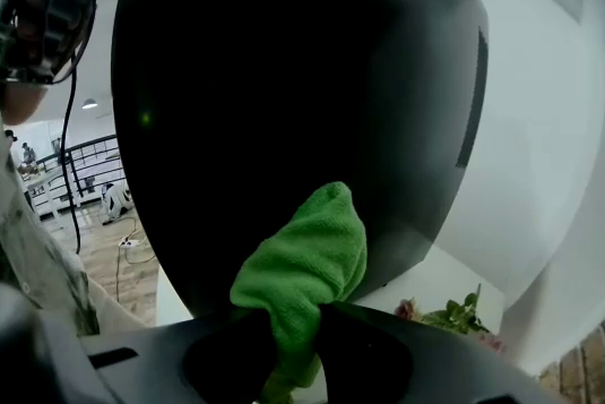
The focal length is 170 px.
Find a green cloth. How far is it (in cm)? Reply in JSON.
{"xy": [311, 264], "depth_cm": 8.6}
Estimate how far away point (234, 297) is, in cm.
8.8
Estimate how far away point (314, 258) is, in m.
0.09
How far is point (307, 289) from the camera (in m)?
0.08
